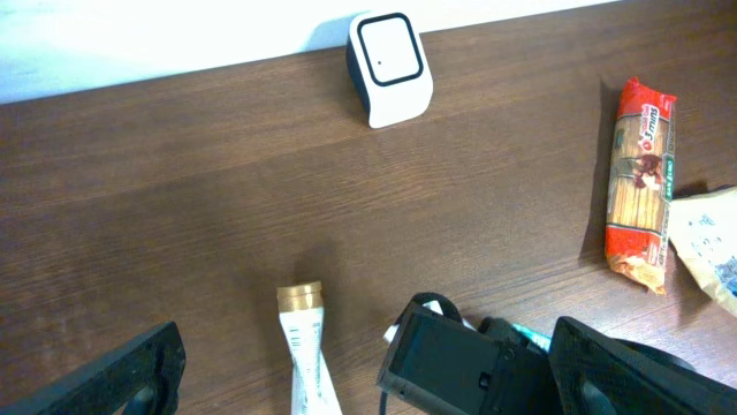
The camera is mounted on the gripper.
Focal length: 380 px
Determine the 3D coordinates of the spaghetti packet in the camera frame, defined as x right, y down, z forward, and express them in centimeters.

(38.7, -6.4, 52.6)

